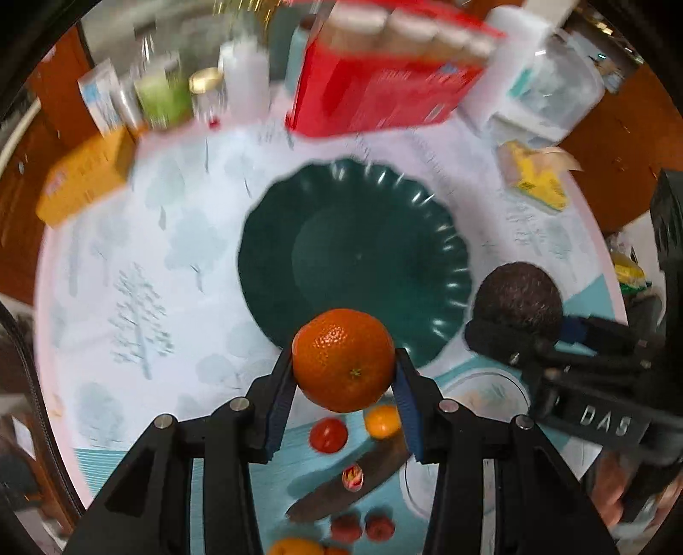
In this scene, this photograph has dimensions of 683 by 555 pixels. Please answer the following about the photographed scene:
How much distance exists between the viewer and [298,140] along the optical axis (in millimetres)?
309

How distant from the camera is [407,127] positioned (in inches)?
13.81

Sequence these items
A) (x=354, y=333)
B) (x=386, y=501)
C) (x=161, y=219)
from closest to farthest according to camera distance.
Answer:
(x=354, y=333), (x=386, y=501), (x=161, y=219)

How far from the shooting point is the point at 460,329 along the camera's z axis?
0.272m

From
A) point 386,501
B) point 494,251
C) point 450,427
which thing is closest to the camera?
point 450,427

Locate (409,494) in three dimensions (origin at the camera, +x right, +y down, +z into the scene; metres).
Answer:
(0.075, 0.221, 0.213)

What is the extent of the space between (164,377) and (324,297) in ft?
0.606

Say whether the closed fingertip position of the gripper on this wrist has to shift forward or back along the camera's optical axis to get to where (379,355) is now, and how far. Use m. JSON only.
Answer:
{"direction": "back", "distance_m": 0.032}

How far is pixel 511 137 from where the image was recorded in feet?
1.200

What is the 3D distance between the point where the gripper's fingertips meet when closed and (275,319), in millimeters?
111

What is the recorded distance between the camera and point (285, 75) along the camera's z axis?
0.318 metres

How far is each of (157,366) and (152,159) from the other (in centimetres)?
28.3

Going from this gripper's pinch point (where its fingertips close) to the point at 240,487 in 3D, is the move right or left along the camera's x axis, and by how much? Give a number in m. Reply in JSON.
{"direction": "left", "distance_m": 0.022}

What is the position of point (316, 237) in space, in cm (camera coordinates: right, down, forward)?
(-2.4, -5.3, 26.7)

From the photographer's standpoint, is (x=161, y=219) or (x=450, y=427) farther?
(x=161, y=219)

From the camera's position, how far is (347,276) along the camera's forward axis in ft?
0.855

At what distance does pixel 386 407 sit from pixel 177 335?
0.212 meters

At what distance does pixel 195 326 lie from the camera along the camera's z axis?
229 mm

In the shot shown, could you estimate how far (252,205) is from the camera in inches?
10.75

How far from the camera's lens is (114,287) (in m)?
0.221

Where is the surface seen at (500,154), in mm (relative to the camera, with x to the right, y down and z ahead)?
(287, -242, 362)

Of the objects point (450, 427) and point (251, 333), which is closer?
point (450, 427)

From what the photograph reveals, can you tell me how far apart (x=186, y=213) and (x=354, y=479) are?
0.326 metres

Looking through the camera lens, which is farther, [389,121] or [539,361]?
[389,121]

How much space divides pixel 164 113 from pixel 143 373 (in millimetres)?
337

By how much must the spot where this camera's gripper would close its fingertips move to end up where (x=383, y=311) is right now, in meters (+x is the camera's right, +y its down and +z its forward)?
(0.044, -0.013, 0.127)

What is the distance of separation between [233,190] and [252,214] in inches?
2.57
